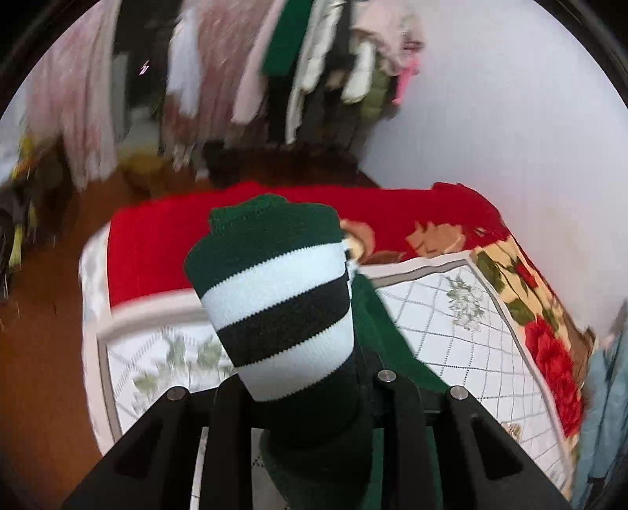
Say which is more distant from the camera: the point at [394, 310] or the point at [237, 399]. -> the point at [394, 310]
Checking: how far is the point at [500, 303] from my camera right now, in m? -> Roughly 0.460 meters.
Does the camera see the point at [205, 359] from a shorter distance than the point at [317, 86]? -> Yes
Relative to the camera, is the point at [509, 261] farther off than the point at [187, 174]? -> No
